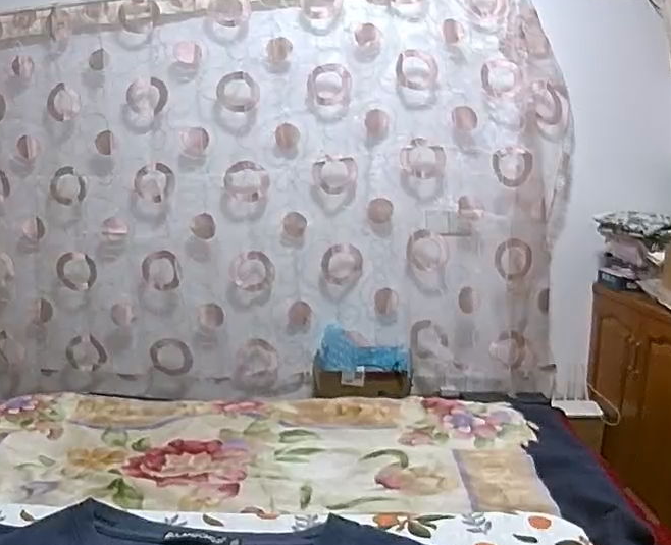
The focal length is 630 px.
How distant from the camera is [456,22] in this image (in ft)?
6.974

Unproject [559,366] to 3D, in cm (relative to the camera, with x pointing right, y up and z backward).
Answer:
(83.0, -30.3, -222.7)

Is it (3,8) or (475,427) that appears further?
(3,8)

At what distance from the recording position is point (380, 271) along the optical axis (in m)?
2.211

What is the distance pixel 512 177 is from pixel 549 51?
1.667 ft

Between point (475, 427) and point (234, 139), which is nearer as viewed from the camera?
point (475, 427)

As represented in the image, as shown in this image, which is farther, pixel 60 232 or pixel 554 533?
pixel 60 232

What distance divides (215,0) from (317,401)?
1463 millimetres

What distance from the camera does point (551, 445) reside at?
4.282 ft

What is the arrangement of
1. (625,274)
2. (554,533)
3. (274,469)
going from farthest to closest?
(625,274), (274,469), (554,533)

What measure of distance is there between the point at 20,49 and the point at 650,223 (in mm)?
2273

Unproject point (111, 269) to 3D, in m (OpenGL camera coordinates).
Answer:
(-0.795, 0.025, -2.198)

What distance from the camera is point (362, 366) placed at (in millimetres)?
2059

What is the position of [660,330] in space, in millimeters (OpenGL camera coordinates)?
(988, -118, -1741)

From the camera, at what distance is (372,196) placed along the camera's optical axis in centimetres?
218.9

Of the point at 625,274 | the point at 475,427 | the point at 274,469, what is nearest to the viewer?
the point at 274,469

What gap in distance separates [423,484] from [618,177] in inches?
62.05

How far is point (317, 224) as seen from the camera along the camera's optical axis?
2.198 meters

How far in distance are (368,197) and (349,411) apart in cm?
92.5

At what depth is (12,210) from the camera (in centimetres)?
217.3

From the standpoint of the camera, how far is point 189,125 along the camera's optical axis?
2.161 meters

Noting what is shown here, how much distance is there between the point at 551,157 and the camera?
2.160m

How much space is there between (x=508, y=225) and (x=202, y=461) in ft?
4.605
